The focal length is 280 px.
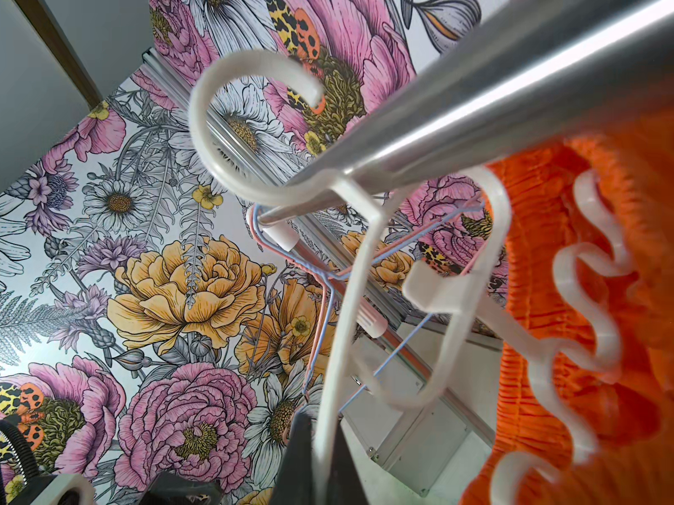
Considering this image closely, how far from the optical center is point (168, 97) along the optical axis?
2.182ft

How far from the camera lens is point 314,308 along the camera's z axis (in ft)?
2.705

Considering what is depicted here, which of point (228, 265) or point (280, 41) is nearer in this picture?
point (280, 41)

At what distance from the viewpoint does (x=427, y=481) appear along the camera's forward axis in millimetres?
538

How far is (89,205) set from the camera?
1.940 feet

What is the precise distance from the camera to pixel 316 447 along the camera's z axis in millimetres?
72

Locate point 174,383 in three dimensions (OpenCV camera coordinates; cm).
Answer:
(-40.0, 30.0, 65.8)

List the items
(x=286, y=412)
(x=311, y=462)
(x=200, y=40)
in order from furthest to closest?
(x=286, y=412) → (x=200, y=40) → (x=311, y=462)

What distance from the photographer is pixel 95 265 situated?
1.945ft

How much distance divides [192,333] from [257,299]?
0.177m

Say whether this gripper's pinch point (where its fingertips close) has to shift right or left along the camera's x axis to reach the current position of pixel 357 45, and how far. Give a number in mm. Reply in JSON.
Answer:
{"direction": "right", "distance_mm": 28}

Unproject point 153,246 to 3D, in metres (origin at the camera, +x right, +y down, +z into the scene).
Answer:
(-0.437, -0.013, 0.644)

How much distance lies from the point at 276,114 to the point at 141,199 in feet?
1.233

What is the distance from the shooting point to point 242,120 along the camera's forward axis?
645 mm

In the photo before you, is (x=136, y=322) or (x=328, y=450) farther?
(x=136, y=322)

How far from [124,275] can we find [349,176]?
2.395ft

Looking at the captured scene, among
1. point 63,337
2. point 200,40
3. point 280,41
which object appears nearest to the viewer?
point 280,41

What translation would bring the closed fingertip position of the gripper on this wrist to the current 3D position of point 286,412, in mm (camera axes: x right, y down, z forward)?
(-140, 372, 690)

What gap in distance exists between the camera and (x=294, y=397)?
794 mm

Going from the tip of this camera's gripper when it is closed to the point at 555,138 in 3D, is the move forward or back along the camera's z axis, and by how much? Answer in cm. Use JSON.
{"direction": "back", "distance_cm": 4.3}

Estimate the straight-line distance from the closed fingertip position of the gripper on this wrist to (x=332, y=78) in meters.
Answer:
0.417

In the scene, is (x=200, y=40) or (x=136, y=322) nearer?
(x=200, y=40)

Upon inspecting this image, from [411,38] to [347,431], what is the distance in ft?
2.633

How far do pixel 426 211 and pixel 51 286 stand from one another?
0.772 metres

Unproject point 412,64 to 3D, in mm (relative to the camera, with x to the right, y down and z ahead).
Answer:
(81, -190, 323)

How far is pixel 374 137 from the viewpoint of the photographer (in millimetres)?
72

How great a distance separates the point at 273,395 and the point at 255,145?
62.5 centimetres
